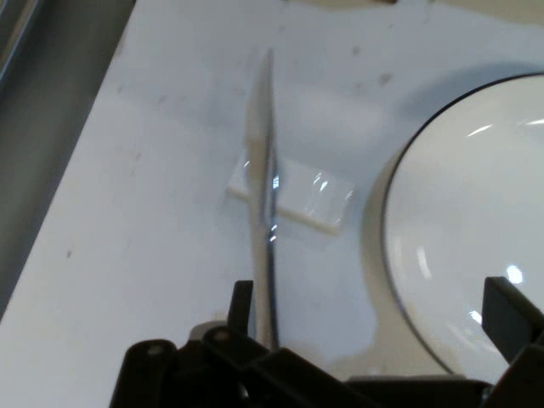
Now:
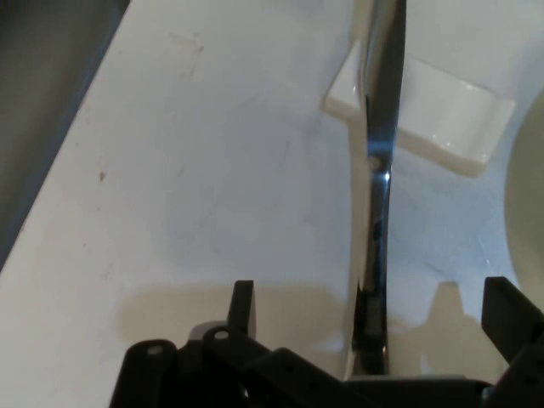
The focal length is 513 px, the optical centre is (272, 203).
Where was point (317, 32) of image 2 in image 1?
[221, 138]
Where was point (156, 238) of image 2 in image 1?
[112, 302]
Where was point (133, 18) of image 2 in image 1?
[86, 137]
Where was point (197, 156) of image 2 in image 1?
[139, 237]
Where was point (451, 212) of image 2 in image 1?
[324, 262]
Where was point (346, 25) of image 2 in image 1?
[242, 131]
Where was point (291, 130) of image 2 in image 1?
[207, 211]
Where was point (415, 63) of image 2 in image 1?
[285, 158]
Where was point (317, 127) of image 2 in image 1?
[225, 208]
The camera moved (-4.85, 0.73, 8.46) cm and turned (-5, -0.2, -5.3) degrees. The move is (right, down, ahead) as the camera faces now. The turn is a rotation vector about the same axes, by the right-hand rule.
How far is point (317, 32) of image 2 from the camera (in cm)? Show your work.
In image 1: (221, 138)
Lens distortion: small
With the camera's turn undone = (221, 138) rotated by (5, 0.2, 5.3) degrees = (230, 88)
Disparity in x = 230 - 317 = -87 px
Pixels from centre = 230 - 272 = -42 px
Depth = (focal length · move right - pixels from centre · move ahead) / disparity = (513 · (-4.85) - (-42) · 8.46) / (-87) = (-2488.05 - (-355.32)) / (-87) = -2132.73 / (-87) = 24.5 cm
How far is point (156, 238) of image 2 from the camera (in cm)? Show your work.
In image 1: (112, 302)
Lens distortion: small
With the camera's turn undone = (112, 302) rotated by (5, 0.2, 5.3) degrees = (110, 241)
Disparity in x = 110 - 156 = -46 px
Pixels from centre = 110 - 272 = -162 px
Depth = (focal length · move right - pixels from centre · move ahead) / disparity = (513 · (-4.85) - (-162) · 8.46) / (-46) = (-2488.05 - (-1370.52)) / (-46) = -1117.53 / (-46) = 24.3 cm
